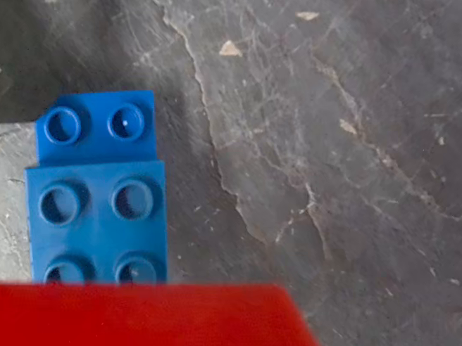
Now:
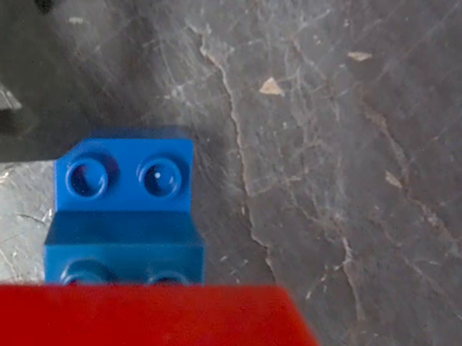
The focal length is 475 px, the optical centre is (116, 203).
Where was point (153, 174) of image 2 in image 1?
[120, 118]
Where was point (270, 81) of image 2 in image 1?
[228, 43]
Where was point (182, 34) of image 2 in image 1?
[146, 6]
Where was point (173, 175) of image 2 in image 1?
[137, 118]
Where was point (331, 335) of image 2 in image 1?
[301, 274]
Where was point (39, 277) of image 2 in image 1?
[28, 238]
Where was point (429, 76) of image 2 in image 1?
[372, 29]
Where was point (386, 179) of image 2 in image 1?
[341, 126]
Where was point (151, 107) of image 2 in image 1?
[122, 74]
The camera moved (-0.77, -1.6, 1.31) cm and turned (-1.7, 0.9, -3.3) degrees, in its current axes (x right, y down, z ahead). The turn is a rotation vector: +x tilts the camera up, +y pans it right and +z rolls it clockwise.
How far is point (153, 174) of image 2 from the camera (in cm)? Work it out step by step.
Match in image 1: (120, 118)
Lens distortion: small, but non-square pixels can throw off triangulation
Depth by eye ~ 10.7 cm
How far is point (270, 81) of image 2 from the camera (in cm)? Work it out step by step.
Match in image 1: (228, 43)
Lens distortion: small, but non-square pixels can throw off triangulation
Depth by eye ~ 12.7 cm
